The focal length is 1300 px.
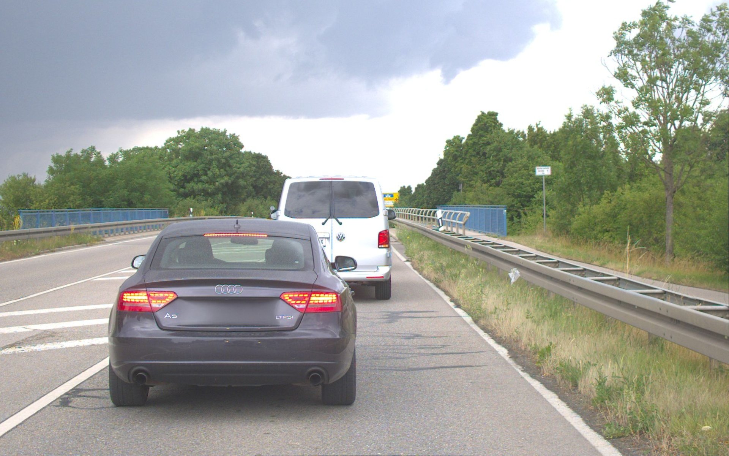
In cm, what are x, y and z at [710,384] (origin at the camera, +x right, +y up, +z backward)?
(252, -116, -939)

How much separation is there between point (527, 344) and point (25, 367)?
17.2ft

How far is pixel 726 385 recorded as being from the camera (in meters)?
9.24

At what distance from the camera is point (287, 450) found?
8208 mm

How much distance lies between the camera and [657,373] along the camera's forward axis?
32.6ft

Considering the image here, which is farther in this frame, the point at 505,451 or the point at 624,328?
the point at 624,328

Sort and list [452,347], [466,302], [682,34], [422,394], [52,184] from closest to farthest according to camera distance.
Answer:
[422,394] → [452,347] → [466,302] → [682,34] → [52,184]

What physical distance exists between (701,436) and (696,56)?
966 inches

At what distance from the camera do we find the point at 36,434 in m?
8.67

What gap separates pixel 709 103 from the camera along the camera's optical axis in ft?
101

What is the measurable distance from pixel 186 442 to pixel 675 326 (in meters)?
4.02

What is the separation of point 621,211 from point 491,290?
1944 cm

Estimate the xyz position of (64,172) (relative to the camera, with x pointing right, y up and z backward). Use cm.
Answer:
(-1770, 300, -7729)

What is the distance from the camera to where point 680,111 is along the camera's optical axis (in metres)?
29.8

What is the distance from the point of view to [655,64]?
29.6 metres

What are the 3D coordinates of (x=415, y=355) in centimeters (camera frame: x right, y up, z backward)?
(55, -135, -1348)

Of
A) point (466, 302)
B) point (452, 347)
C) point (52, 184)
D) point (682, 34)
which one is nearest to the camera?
point (452, 347)

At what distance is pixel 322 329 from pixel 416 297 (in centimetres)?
1235

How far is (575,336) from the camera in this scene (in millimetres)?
13154

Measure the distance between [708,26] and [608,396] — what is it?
23527 millimetres

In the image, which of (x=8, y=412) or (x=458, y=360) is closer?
(x=8, y=412)

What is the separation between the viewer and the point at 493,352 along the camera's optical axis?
13.6 metres

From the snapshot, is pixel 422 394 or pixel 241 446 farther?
pixel 422 394
